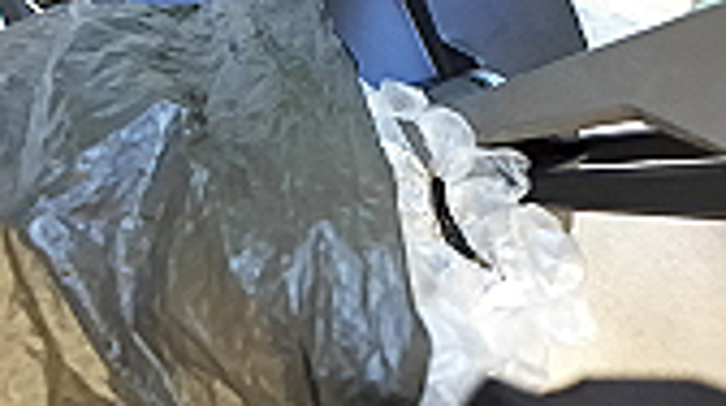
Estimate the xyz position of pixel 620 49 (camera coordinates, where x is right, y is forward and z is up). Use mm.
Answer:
(118, 180, 71)

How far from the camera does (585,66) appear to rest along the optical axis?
0.587 feet

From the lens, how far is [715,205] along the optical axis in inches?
5.26

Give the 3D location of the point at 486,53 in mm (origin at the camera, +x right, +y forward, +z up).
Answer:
(165, 523, 200)

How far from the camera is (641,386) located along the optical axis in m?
0.069

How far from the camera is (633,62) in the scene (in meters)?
0.176

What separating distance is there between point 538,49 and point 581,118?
0.439 m

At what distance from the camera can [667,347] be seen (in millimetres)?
1061

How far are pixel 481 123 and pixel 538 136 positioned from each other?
28mm

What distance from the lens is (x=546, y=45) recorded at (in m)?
0.561

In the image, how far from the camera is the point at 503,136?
0.200 m

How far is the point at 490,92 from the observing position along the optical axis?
8.22 inches

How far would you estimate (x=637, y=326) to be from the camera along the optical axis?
40.18 inches

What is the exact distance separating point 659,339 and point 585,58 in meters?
1.191

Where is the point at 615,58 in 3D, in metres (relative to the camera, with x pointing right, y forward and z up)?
(0.115, 0.178, 0.066)

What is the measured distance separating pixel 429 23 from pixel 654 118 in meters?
0.385
